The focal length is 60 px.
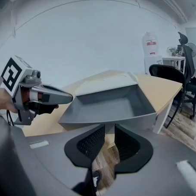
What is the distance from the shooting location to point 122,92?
0.221 meters

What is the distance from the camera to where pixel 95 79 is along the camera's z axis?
71.6 cm

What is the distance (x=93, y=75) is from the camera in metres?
0.997

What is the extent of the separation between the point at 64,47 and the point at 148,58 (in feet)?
4.902

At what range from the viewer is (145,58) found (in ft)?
3.156

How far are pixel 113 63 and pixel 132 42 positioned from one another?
0.578 m

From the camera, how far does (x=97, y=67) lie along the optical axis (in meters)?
0.956

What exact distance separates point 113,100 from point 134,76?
0.383 ft

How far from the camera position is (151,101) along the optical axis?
0.175m

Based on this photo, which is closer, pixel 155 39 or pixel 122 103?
pixel 122 103

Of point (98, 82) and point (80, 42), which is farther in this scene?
point (80, 42)

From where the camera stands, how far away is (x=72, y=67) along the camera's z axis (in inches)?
34.92

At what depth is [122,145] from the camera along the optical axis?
84 mm

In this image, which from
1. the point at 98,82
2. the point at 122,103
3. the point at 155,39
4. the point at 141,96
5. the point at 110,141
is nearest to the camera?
the point at 110,141

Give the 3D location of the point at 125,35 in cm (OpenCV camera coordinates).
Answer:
(43.1, -109.7, 78.0)

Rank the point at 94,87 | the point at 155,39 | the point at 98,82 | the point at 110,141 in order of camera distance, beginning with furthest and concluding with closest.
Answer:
the point at 155,39 → the point at 98,82 → the point at 94,87 → the point at 110,141

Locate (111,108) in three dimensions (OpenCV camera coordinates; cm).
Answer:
(4.5, 3.4, 21.8)

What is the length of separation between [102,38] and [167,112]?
1184mm

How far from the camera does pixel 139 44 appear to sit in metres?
0.873

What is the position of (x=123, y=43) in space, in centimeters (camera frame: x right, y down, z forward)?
(39.8, -94.4, 84.2)

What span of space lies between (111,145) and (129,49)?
135.4 cm

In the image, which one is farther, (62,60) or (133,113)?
(62,60)

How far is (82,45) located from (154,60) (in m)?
1.276
